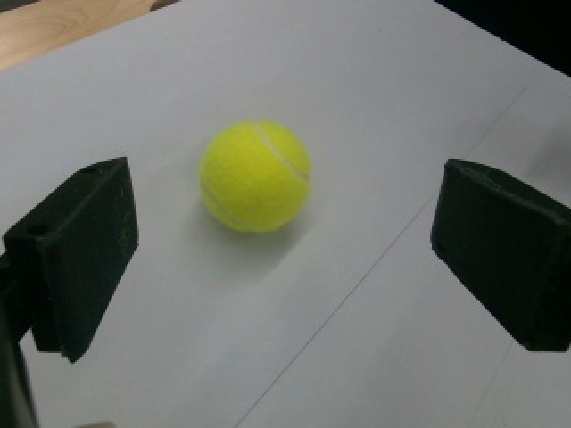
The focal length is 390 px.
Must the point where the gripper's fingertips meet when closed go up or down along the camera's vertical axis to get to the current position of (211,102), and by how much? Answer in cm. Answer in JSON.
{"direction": "up", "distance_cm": 8.4}

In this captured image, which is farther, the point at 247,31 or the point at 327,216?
the point at 247,31

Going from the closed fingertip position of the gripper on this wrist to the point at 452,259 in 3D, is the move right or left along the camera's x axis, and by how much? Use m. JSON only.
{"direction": "right", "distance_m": 0.044}

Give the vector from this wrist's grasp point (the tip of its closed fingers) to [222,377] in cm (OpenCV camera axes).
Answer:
(-3.1, 9.0, 9.2)

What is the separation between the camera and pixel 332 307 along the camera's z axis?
0.23 meters

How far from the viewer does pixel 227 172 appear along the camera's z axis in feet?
0.68

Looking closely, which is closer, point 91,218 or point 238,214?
point 91,218

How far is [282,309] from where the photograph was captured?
0.745 ft

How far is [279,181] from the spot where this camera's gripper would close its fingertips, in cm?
10.2

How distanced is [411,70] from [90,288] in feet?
1.25

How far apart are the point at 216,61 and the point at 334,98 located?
0.11 meters

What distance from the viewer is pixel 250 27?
370 mm

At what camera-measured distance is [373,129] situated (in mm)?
328

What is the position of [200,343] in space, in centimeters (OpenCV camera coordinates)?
(-4.6, 7.0, 20.6)

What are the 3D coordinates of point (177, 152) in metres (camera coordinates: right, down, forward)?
(-0.077, -0.044, 0.272)

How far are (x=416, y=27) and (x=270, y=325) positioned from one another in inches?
14.78

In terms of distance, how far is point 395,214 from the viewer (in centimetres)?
28.4

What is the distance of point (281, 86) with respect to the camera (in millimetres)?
333

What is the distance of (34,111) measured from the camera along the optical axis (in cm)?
26.6

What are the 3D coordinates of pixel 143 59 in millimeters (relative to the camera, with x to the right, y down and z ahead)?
(-119, -129, 315)

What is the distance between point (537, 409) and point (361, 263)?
5.00 inches

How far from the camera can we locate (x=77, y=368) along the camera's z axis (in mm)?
186

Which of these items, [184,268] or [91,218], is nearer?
[91,218]

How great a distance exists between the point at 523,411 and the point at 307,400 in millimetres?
126

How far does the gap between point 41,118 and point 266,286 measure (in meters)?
0.20

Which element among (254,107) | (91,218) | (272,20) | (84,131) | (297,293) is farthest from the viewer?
(272,20)

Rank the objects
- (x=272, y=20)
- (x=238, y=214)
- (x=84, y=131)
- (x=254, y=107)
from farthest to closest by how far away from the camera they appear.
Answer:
1. (x=272, y=20)
2. (x=254, y=107)
3. (x=84, y=131)
4. (x=238, y=214)
